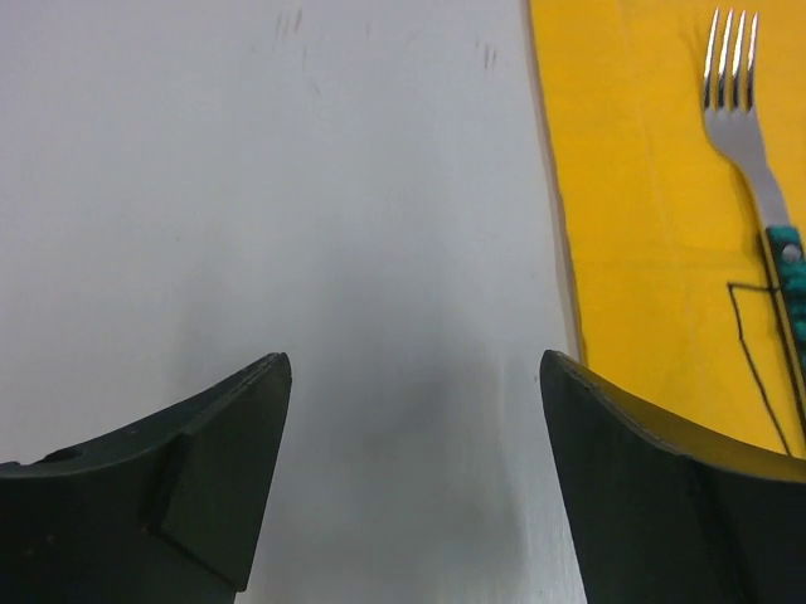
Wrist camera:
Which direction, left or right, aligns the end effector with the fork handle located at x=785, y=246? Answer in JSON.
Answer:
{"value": "right"}
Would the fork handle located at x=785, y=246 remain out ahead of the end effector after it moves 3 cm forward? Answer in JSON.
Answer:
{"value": true}
